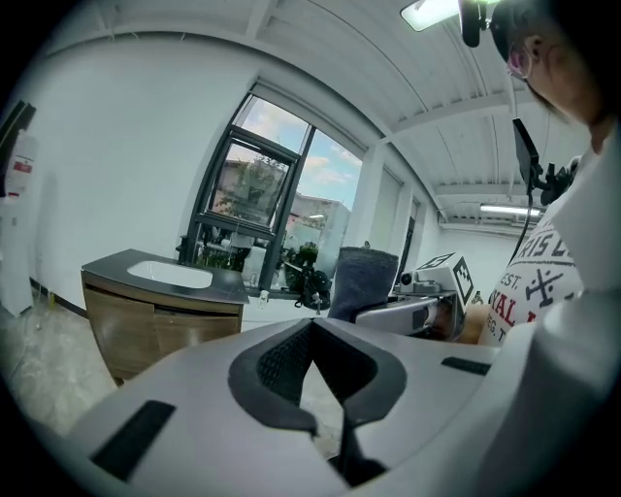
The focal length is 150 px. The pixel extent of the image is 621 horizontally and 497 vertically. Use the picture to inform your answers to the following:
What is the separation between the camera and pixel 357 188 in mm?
1828

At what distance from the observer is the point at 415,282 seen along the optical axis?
0.572 feet

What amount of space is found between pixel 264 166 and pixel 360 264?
5.164 ft

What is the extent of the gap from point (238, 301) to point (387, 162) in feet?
8.493

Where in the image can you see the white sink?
(171, 274)

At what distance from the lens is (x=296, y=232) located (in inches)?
63.84

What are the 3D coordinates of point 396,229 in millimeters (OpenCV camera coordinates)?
(1466, -315, 2283)

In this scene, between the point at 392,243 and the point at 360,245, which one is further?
the point at 392,243

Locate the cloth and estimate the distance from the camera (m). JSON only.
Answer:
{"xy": [365, 282], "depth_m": 0.130}

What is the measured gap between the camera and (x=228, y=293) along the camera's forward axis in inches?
25.79

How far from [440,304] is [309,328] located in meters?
0.159

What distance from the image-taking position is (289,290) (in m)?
1.712

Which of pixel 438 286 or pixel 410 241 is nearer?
pixel 438 286

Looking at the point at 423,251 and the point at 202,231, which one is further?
the point at 423,251

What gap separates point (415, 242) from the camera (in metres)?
2.709

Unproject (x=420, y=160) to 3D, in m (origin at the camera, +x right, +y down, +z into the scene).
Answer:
(1.878, -1.493, 1.929)

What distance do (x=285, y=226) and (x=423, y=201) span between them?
3070 mm

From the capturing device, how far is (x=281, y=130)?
1347 millimetres

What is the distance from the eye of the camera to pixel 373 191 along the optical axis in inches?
68.23
